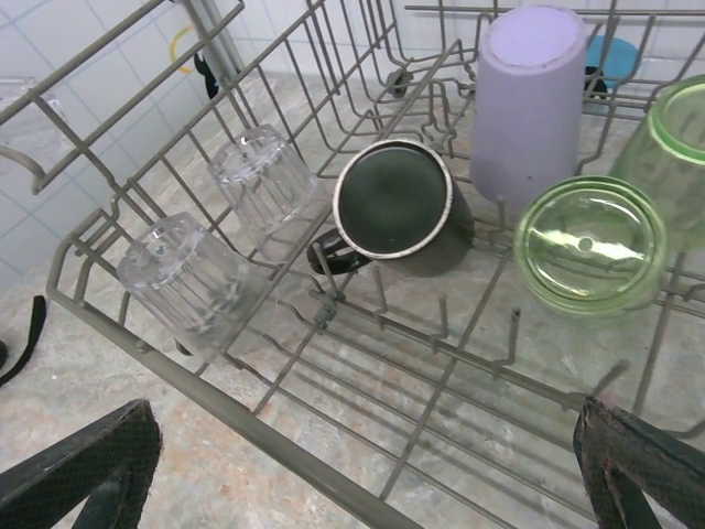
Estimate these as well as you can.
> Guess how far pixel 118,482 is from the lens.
Looks like 8 cm.
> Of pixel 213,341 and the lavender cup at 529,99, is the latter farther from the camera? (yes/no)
no
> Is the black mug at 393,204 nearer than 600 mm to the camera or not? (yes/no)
yes
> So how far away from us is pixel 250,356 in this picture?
About 38 cm.
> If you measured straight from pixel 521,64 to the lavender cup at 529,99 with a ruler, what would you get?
I'd say 2 cm.
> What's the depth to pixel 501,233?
About 37 cm.
